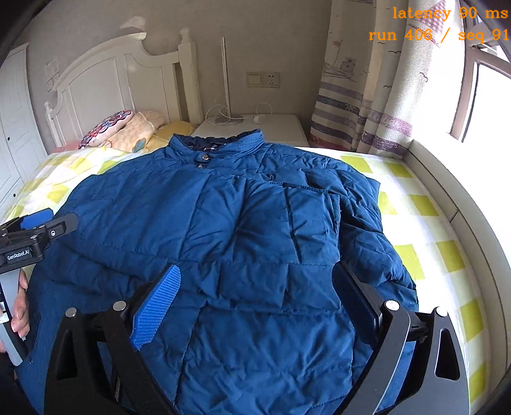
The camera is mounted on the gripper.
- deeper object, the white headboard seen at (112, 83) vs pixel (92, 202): white headboard seen at (112, 83)
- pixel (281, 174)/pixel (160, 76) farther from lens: pixel (160, 76)
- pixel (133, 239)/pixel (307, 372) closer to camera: pixel (307, 372)
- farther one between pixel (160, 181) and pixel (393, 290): pixel (160, 181)
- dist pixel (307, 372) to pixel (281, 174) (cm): 22.4
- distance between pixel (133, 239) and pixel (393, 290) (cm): 25.5
